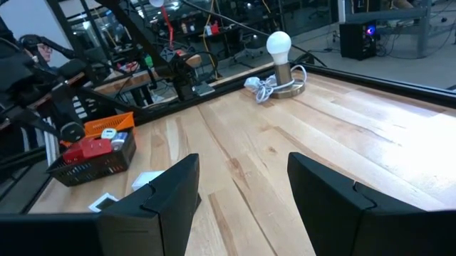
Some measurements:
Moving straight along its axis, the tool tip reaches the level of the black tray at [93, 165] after 29.3 cm.
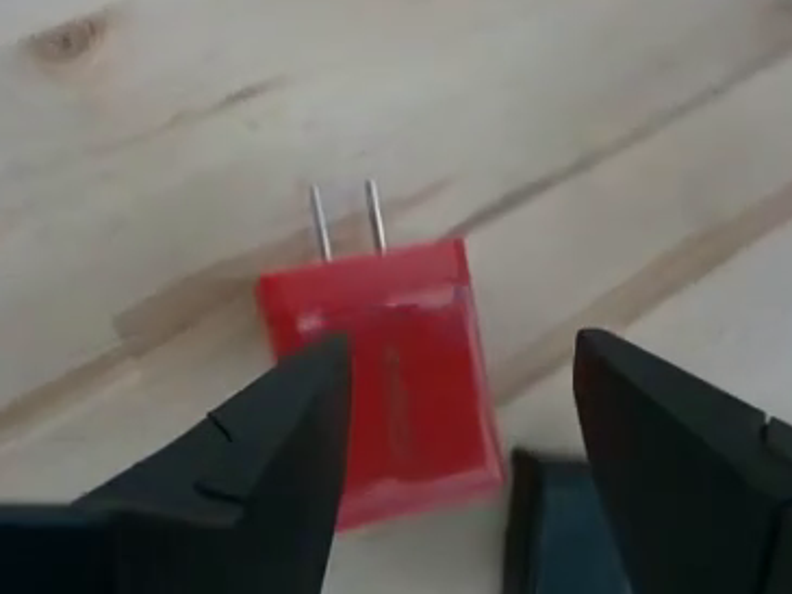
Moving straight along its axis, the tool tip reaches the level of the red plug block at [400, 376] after 3.2 cm.
